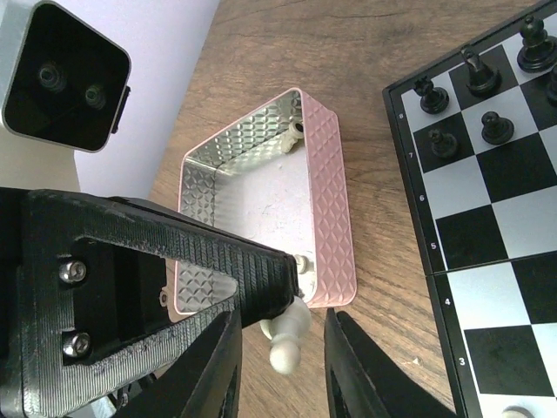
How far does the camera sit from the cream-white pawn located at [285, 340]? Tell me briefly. 9.0 cm from the camera.
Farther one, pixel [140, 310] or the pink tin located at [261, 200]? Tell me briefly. The pink tin located at [261, 200] is further.
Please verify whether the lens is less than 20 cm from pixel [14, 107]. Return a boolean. True
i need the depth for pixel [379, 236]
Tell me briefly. Around 25.0 cm.
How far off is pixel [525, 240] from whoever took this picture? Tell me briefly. Around 17.5 cm.
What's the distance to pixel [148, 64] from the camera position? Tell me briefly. It's 53.6 cm away.
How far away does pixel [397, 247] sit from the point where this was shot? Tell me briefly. 23.9 cm or so.
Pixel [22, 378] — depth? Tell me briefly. It's roughly 9.3 cm from the lens.
